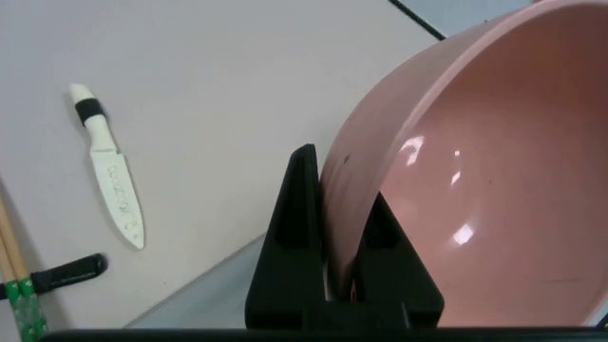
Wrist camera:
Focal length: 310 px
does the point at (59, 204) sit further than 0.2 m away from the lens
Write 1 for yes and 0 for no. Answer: 1
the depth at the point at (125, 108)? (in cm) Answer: ~35.7 cm
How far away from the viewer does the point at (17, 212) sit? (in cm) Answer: ~26.9 cm
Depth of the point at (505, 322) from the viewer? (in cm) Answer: ~14.8 cm
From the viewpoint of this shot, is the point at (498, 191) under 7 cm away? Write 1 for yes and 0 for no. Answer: 0
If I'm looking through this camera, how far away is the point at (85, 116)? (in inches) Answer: ~12.7 in
